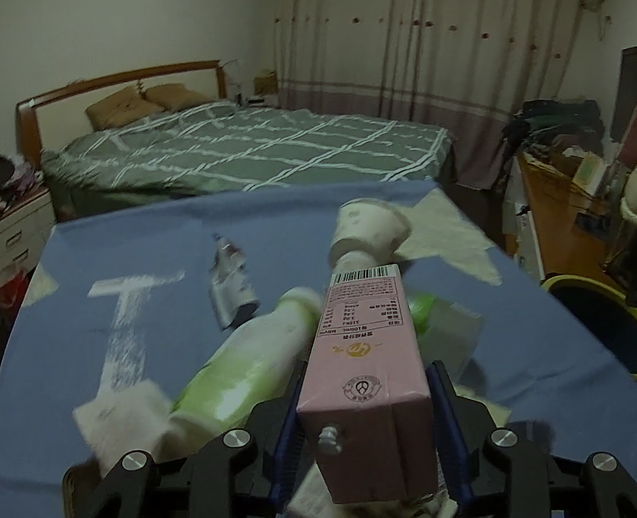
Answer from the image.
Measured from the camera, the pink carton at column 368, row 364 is 10.7 cm away.
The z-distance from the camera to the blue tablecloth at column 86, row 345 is 26.5 cm.
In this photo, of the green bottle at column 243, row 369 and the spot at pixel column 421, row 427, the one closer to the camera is the spot at pixel column 421, row 427.
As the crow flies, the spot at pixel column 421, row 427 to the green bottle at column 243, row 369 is 12.1 cm.
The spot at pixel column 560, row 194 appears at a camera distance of 125.5 cm.
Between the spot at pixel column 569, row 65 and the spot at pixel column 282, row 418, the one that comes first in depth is the spot at pixel column 282, row 418.
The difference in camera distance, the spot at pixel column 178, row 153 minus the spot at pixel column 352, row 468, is 139.3 cm.
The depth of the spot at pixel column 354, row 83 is 297.2 cm.
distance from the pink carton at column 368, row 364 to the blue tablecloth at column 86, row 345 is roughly 28.6 cm
